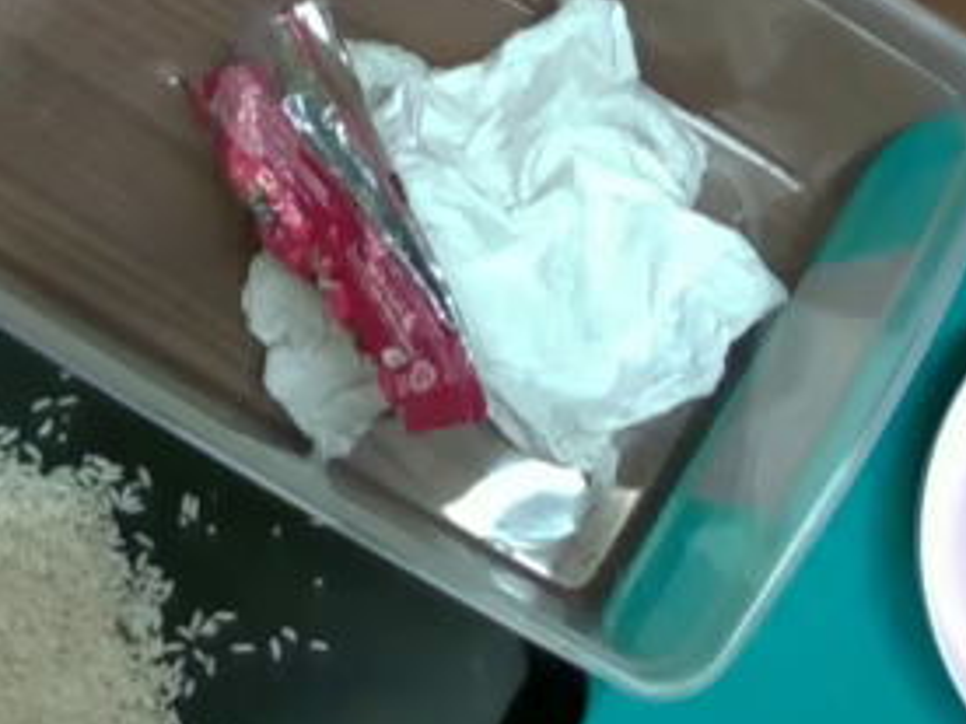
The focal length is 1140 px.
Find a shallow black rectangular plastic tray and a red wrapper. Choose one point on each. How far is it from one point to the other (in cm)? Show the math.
Shallow black rectangular plastic tray: pixel (435, 708), depth: about 36.2 cm
Red wrapper: pixel (281, 96), depth: about 32.3 cm
Gap in the image plane: about 19.0 cm
Depth gap = 36.2 - 32.3 = 3.9 cm
Total distance = sqrt(gap in the image plane^2 + depth gap^2) = sqrt(19.0^2 + 3.9^2) = 19.4 cm
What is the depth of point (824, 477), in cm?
27.7
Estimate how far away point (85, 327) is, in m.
0.36
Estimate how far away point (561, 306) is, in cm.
34.6
